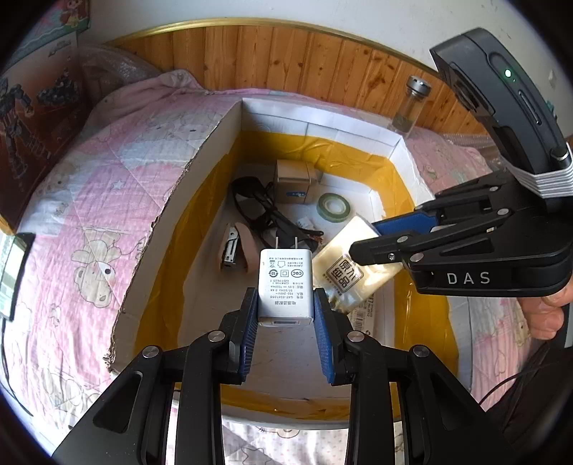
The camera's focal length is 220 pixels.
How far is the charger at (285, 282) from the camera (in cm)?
11.8
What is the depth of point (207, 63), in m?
0.441
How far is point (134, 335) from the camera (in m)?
0.102
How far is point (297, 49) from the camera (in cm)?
42.9
